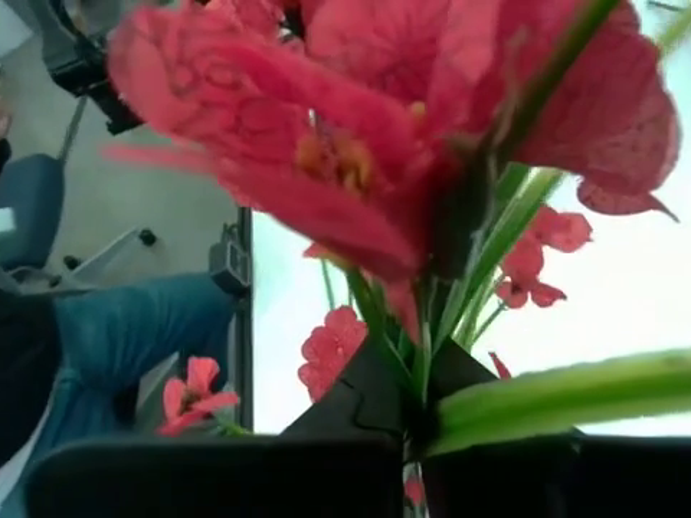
Input: How much is the distance from the blossoms seen at (328, 115) to the surface at (33, 344)?
Output: Roughly 93.7 centimetres
Input: Which one's further back, the surface at (85, 425) or the surface at (575, 53)?
Output: The surface at (85, 425)
Input: Is the blossoms seen at (328, 115) out past 5 centimetres from the camera? True or false?
Output: True
Input: Is the surface at (33, 344) further away from the camera than the surface at (232, 363)? True or false?
Output: True
Input: The surface at (65, 307) — depth?
Output: Roughly 92.8 centimetres
Input: Check: the surface at (465, 39) nearer than 10 centimetres to camera? True or false?
Output: True
Input: How far into the scene is the surface at (313, 281), counting from the camera?
Output: Roughly 52.5 centimetres
